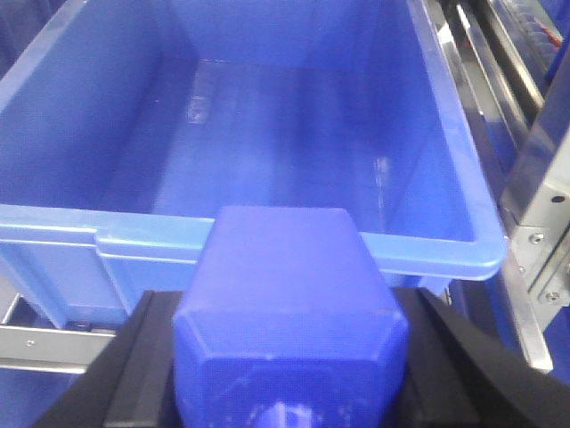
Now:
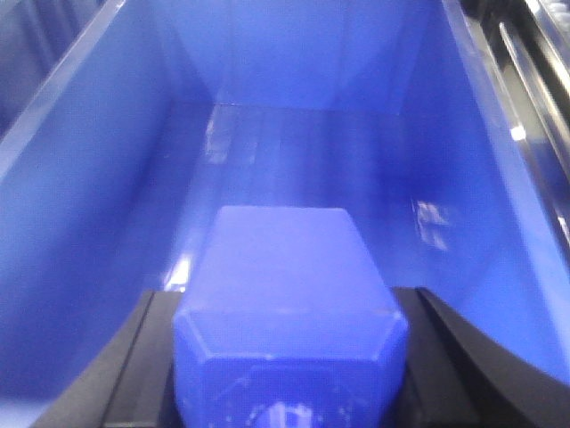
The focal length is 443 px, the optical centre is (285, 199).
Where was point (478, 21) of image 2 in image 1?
[439, 2]
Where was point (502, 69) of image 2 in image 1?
[459, 46]
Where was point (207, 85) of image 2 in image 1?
[193, 42]
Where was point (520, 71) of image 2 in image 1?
[475, 49]
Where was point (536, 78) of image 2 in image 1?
[489, 55]
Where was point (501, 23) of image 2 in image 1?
[459, 3]
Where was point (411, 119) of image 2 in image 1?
[371, 74]
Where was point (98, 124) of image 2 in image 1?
[98, 55]
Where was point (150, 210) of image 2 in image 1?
[141, 142]
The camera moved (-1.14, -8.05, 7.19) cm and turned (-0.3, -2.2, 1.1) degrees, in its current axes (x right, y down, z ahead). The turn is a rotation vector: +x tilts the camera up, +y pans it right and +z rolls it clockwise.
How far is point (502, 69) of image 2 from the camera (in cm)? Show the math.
Same point in image 1: (459, 46)
Lens distortion: small
Without the rotation = (459, 46) rotated by (0.3, 2.2, -1.1) degrees = (476, 37)
Shift in y = 37 − 69 = -32 px
Pixels from centre = 37 − 199 = -162 px
Depth = (focal length × move down − pixels from centre × move ahead) / shift = (443 × (-8.05) − (-162) × 7.19) / (-32) = (-3566.15 − (-1164.78)) / (-32) = -2401.37 / (-32) = 75.0 cm
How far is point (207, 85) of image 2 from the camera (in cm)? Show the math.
Same point in image 1: (193, 42)
Lens distortion: small
Without the rotation = (193, 42) rotated by (0.3, 2.2, -1.1) degrees = (207, 42)
Shift in y = 42 − 85 = -43 px
Pixels from centre = 42 − 199 = -157 px
Depth = (focal length × move down − pixels from centre × move ahead) / shift = (443 × (-8.05) − (-157) × 7.19) / (-43) = (-3566.15 − (-1128.83)) / (-43) = -2437.32 / (-43) = 56.7 cm
